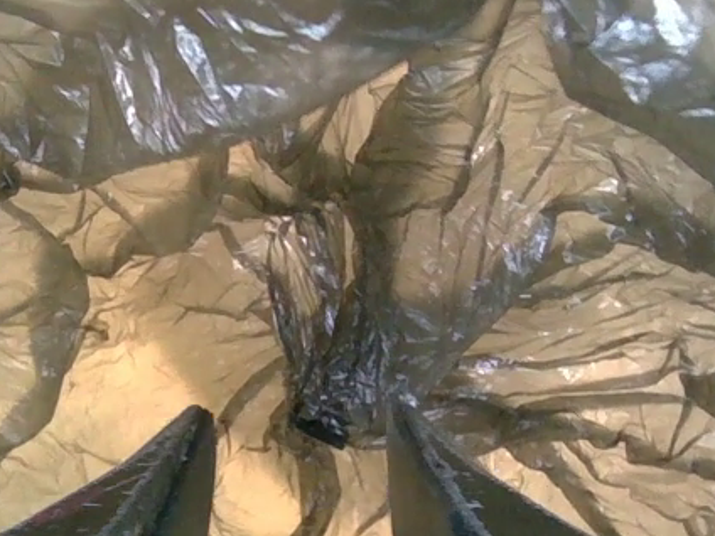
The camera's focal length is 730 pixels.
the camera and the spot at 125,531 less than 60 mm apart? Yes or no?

no

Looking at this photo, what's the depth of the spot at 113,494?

Approximately 92 mm.

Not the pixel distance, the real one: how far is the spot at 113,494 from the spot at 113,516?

That's roughly 9 mm.

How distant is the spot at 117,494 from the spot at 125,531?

Best guess: 13 mm.

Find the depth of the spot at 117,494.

Close to 92 mm.

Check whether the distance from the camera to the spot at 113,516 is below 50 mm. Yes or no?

no

